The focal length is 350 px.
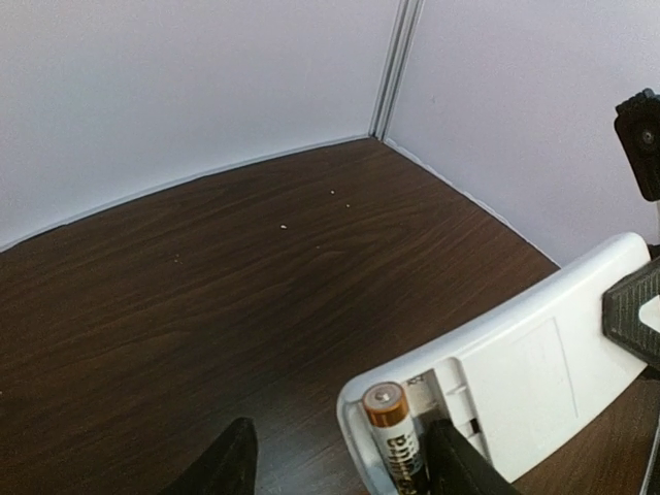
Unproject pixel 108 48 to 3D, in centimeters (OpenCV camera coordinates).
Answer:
(-28.0, -25.4, 30.4)

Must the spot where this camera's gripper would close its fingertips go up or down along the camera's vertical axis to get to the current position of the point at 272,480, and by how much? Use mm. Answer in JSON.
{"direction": "down", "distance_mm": 113}

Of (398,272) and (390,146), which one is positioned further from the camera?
(390,146)

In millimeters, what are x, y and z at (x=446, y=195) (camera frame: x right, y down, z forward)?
(184, -107, 569)

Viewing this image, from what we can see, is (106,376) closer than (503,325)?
No

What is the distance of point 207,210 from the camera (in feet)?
1.41

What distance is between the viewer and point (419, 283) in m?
0.40

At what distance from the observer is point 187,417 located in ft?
0.79

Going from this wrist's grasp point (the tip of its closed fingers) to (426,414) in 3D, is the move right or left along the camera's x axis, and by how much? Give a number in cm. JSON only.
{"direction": "right", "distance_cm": 2.3}

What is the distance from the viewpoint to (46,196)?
1.134ft

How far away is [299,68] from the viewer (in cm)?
51.6

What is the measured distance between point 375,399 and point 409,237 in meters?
0.40

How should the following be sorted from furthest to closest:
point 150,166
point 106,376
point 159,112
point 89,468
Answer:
1. point 150,166
2. point 159,112
3. point 106,376
4. point 89,468

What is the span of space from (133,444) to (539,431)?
0.899 feet

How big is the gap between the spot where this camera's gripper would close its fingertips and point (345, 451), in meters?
0.18

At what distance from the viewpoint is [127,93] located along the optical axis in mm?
357

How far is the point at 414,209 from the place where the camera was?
0.52 meters

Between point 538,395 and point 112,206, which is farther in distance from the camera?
point 112,206

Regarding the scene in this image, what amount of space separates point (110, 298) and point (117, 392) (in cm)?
10.8

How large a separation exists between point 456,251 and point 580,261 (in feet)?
1.21

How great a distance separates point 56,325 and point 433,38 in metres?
0.74

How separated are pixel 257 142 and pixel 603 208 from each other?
588 millimetres

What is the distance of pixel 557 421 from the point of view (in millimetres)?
85

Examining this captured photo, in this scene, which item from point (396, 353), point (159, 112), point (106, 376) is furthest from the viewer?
point (159, 112)

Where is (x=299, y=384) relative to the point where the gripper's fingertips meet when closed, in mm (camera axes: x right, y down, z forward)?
(-35, 56, 192)

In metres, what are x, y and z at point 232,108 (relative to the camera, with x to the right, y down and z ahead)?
(-0.164, -0.229, 0.483)

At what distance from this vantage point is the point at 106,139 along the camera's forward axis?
1.222ft
